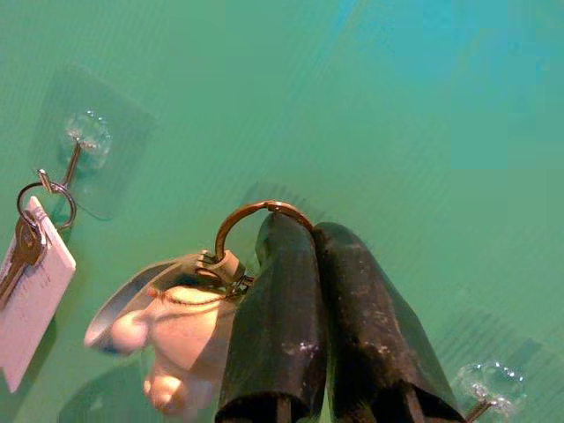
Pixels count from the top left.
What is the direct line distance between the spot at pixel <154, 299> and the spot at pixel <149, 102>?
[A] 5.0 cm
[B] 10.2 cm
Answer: B
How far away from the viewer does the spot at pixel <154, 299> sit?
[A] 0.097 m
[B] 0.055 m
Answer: A
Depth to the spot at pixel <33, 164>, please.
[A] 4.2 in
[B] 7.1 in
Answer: B
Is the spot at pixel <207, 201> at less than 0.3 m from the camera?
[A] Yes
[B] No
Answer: A
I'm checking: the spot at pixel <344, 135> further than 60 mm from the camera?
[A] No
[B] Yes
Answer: B
